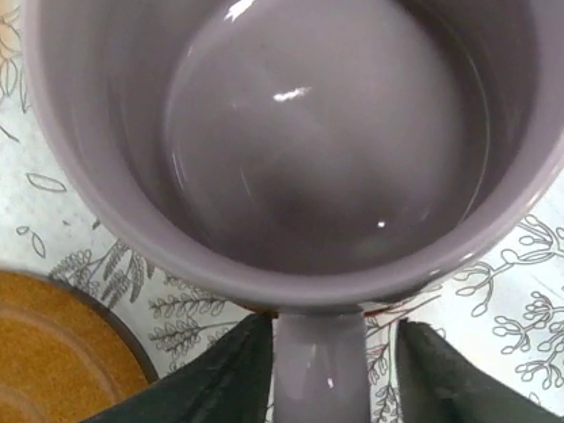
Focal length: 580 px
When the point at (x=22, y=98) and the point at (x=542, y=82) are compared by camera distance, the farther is the point at (x=22, y=98).
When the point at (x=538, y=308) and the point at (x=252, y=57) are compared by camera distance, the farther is the point at (x=538, y=308).
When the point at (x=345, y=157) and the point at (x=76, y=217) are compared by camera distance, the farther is the point at (x=76, y=217).
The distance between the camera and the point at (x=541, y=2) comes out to 4.1 in.
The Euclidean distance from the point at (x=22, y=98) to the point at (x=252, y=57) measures 3.5 in.
